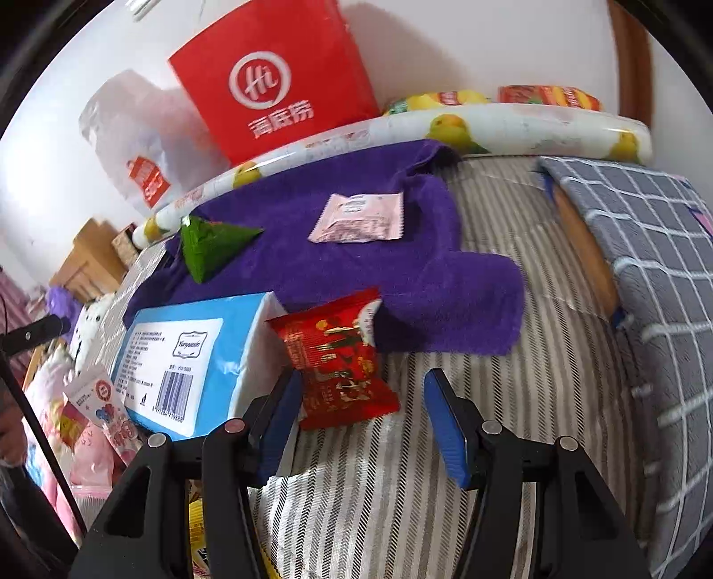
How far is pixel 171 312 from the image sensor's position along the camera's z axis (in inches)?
5.90

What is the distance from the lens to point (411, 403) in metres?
0.138

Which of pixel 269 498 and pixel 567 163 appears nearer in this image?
pixel 269 498

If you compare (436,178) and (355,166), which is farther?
(355,166)

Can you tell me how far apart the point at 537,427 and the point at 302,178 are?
312 mm

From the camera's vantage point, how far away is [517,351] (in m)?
0.135

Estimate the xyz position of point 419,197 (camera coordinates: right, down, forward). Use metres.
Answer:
(0.045, -0.083, 0.202)

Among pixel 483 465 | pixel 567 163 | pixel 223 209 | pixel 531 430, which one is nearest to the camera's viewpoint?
pixel 483 465

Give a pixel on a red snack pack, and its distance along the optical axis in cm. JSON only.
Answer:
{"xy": [339, 356], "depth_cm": 12.5}

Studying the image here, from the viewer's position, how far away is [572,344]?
12.4 centimetres

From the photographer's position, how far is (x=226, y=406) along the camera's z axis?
10.0 cm

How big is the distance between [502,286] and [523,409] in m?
0.065

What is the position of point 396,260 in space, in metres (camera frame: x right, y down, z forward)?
(0.024, -0.030, 0.188)

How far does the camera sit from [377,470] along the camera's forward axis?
120mm

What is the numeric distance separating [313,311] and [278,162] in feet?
0.805

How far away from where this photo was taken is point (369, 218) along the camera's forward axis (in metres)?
0.206

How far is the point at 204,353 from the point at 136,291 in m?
0.227

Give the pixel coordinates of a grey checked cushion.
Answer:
(646,267)

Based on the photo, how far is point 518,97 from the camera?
252mm
